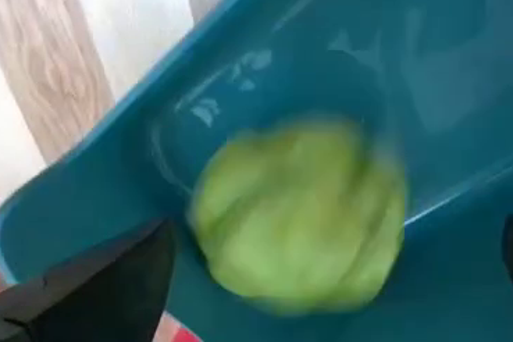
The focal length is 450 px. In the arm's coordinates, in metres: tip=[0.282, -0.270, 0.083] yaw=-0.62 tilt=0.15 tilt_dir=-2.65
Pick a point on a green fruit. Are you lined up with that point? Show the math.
Green fruit: at (300, 209)
Spot straight below the gripper: (338, 168)
Gap right in the image ≈ -0.012 m
Gap up in the image ≈ -0.010 m
Image right, in the arm's axes = (cos(yaw), sin(yaw)) = (cos(-0.62), sin(-0.62)) = (0.814, -0.581)
Image up, in the arm's axes = (-sin(yaw), cos(yaw)) = (0.581, 0.814)
Move = gap right · image right + gap up · image up = -0.012 · (0.814, -0.581) + (-0.010) · (0.581, 0.814) = (-0.016, -0.001) m
Target = tip + move = (0.282, -0.270) + (-0.016, -0.001) = (0.266, -0.271) m
Distance to move = √((-0.016)² + (-0.001)²) = 0.016 m
Lined up (within 0.02 m)? 0.016 < 0.02, so yes
